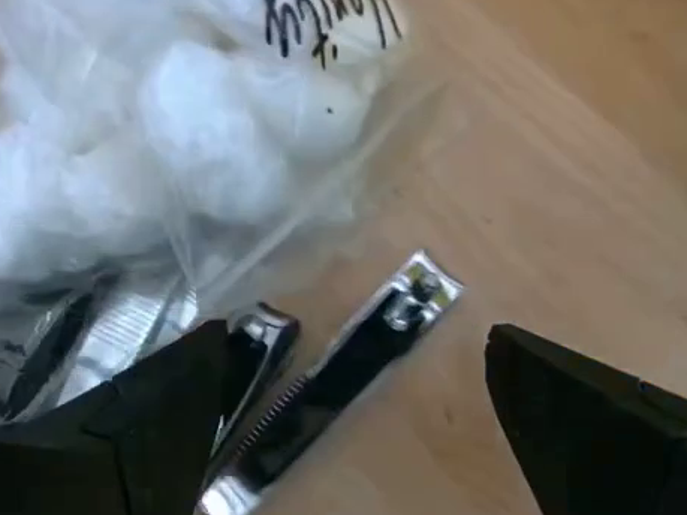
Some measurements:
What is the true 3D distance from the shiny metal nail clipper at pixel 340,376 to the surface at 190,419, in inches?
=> About 1.7in apart.
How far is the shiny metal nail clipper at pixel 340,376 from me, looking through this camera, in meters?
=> Looks like 0.116m.
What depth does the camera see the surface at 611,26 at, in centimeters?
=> That's 13.7cm.
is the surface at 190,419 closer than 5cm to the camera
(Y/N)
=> N
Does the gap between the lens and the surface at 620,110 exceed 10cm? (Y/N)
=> Y
